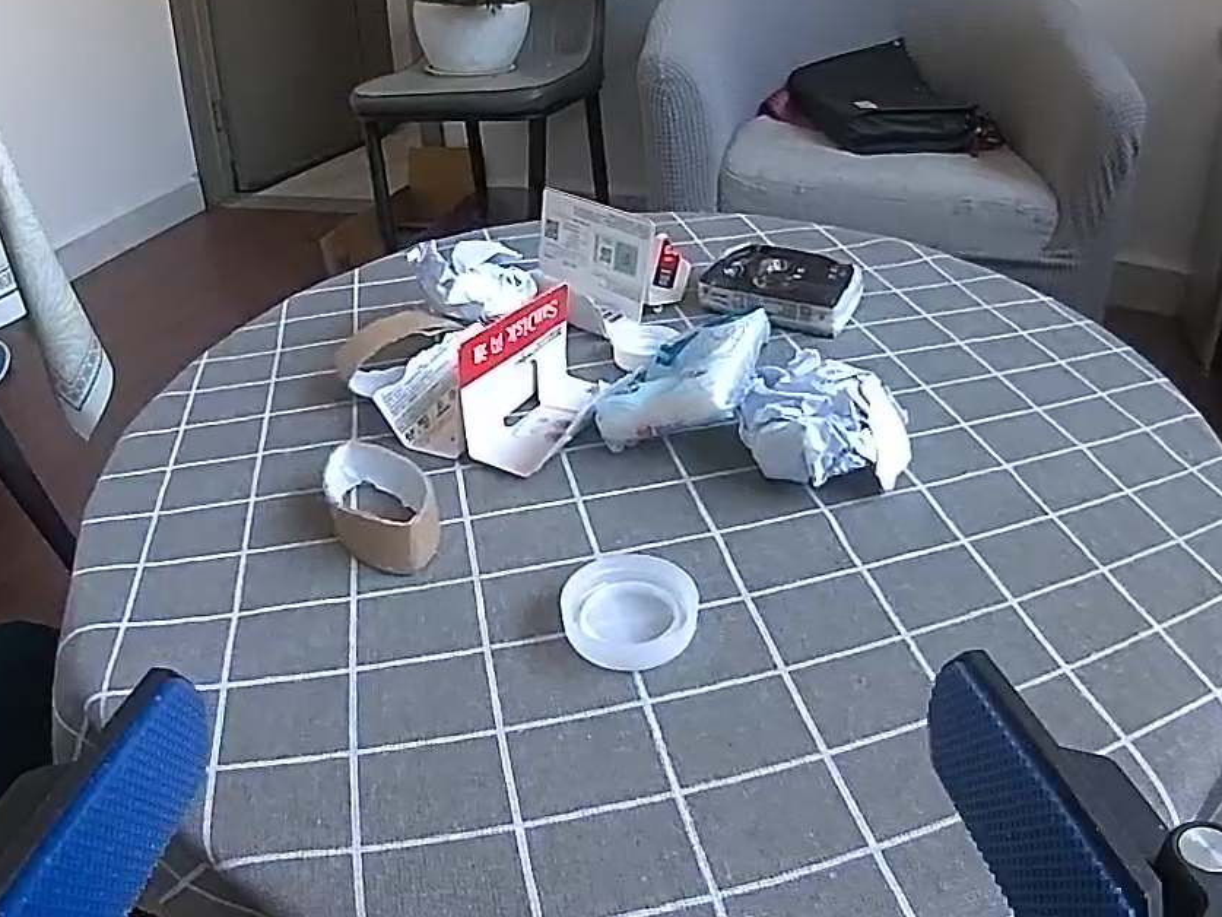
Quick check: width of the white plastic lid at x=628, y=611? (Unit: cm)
4.0

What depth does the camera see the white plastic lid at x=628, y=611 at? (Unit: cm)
26.6

